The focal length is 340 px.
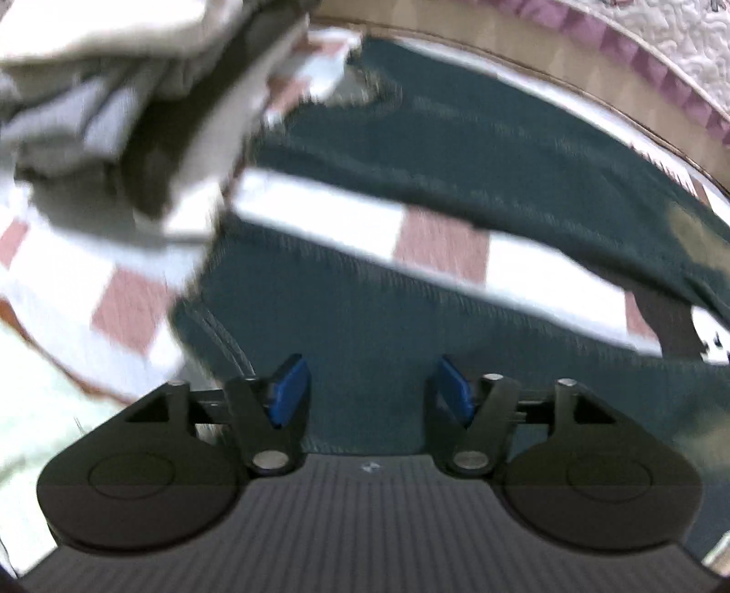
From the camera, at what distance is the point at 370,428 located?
0.175 metres

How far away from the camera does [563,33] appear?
0.330m

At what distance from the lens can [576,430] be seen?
0.206 ft

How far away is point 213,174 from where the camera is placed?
221mm

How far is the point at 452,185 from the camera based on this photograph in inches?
10.22

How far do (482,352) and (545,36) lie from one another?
464 mm

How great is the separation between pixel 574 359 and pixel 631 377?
0.063m

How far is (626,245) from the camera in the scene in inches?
9.76

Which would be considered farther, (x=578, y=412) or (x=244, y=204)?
(x=244, y=204)

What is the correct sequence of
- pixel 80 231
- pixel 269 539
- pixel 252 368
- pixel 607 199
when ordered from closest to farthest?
1. pixel 269 539
2. pixel 252 368
3. pixel 80 231
4. pixel 607 199

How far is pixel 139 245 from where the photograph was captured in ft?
0.726

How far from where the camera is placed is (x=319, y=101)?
30.5 cm

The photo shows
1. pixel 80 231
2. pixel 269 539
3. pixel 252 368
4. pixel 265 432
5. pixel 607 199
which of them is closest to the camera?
pixel 269 539

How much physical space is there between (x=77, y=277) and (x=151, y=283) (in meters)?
0.084

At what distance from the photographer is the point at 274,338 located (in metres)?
0.195

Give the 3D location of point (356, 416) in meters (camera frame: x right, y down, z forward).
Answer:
(-0.007, 0.074, 0.177)

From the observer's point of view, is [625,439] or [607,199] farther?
[607,199]

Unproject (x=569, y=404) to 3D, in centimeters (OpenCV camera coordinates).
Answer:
(5.6, 3.4, 7.9)

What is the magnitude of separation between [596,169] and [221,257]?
0.367 metres

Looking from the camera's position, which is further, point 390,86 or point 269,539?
point 390,86

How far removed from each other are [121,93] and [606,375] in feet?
1.203

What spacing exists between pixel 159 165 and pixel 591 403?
9.93 inches

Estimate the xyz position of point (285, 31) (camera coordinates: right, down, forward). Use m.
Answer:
(-0.084, -0.252, 0.268)
